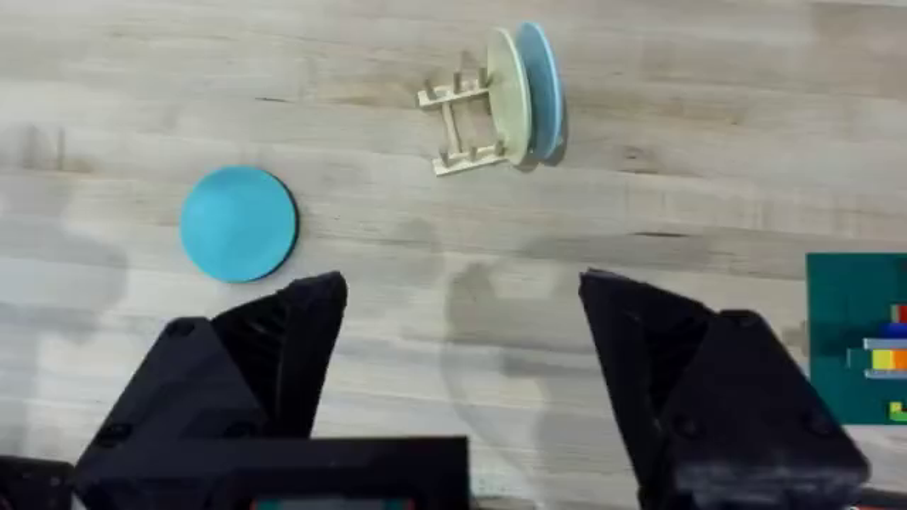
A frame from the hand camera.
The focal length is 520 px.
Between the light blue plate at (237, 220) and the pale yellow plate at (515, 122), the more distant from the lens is the light blue plate.
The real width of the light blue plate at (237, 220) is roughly 11.7 cm.
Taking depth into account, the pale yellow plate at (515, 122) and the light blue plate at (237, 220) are 28.8 cm apart.
